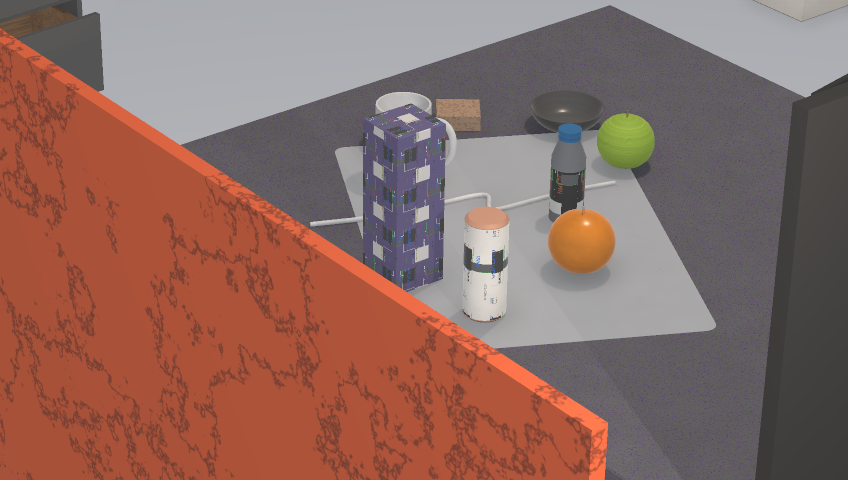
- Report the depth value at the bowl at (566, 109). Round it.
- 336 cm
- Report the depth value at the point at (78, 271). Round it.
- 289 cm
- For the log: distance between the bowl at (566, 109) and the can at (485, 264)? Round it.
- 59 cm
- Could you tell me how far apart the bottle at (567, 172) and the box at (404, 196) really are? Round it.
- 28 cm
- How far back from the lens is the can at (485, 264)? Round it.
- 282 cm
